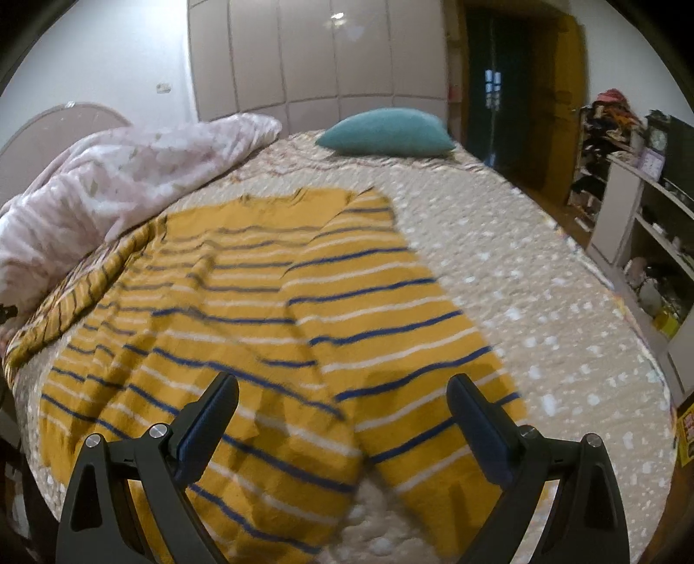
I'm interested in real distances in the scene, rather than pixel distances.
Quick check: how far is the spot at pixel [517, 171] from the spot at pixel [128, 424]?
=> 3.545 m or so.
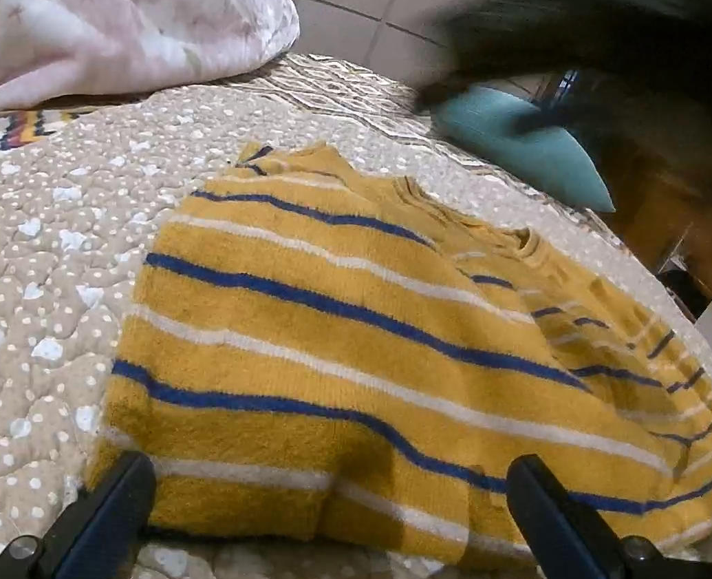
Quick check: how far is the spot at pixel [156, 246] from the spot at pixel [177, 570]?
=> 0.105 m or so.
